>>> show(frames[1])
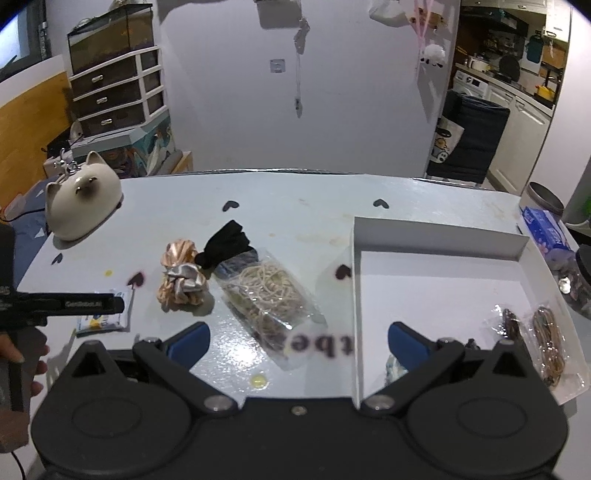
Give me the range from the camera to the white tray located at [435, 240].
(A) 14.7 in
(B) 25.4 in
(A)
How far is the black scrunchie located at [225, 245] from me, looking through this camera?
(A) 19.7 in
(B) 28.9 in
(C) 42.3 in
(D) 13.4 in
(D)
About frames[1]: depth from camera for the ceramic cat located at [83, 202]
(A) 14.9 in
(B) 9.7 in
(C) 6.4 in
(A)
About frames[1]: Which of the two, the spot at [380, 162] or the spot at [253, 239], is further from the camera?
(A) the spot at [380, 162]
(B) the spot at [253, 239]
(A)
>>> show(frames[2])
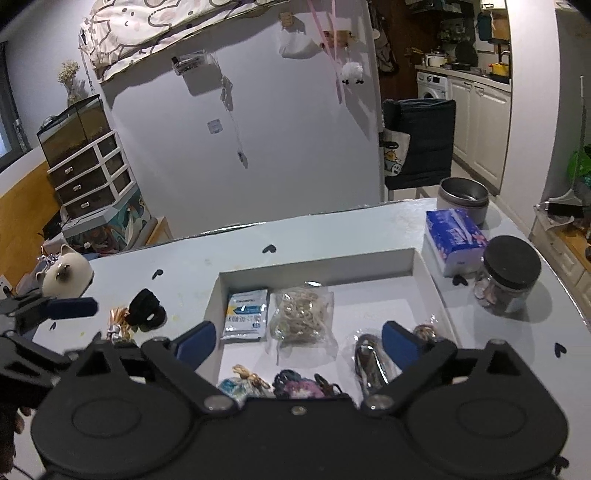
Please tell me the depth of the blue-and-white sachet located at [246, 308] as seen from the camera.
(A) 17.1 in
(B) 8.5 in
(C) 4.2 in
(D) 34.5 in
(A)
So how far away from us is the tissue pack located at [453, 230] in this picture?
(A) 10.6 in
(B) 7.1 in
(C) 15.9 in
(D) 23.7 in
(C)
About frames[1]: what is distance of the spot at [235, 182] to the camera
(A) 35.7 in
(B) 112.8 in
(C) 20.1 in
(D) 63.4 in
(C)
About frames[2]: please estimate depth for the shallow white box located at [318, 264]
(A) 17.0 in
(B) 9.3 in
(A)
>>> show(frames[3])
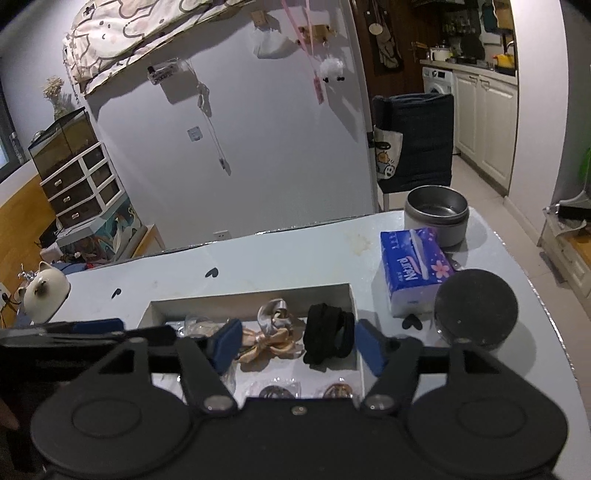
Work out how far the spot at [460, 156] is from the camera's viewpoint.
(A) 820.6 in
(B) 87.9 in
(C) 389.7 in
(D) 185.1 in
(B)
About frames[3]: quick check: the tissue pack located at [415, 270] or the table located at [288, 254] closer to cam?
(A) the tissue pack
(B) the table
(A)
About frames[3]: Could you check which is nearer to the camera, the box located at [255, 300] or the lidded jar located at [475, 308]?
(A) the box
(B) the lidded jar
(B)
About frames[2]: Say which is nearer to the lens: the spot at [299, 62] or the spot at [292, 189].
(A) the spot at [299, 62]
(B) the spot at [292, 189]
(A)
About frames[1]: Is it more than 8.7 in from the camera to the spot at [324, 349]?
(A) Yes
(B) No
(A)
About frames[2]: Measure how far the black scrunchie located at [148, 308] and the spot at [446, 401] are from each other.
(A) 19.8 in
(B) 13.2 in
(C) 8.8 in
(A)
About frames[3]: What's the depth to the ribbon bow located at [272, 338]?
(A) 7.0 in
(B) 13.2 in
(B)
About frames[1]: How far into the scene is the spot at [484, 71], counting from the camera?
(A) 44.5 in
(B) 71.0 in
(B)
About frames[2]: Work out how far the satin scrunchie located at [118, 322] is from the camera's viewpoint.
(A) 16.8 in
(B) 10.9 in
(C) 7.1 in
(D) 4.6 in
(A)
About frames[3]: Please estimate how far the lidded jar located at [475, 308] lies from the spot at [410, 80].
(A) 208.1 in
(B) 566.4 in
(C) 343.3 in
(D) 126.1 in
(D)
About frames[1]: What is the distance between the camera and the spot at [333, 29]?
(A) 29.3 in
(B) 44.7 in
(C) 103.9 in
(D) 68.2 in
(A)
